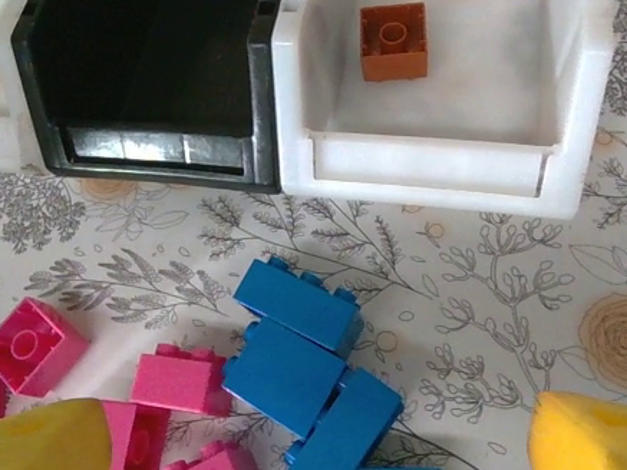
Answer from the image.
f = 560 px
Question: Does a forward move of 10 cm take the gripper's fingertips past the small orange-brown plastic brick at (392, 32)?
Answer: no

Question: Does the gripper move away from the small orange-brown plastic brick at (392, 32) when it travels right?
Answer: no

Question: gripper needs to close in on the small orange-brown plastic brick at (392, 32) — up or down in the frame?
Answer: up

